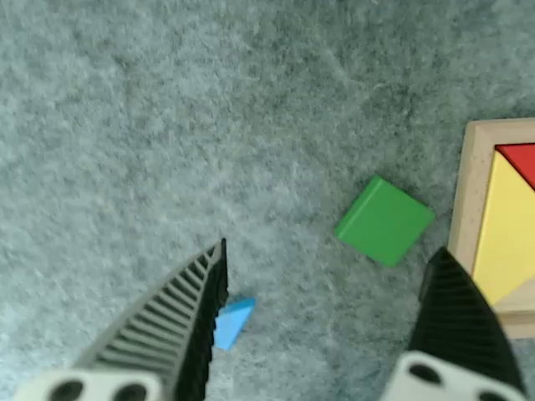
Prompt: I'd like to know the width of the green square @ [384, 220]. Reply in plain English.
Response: Somewhere near 3.5 cm.

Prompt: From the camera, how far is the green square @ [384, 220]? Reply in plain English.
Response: The camera is 17.1 cm from the green square @ [384, 220].

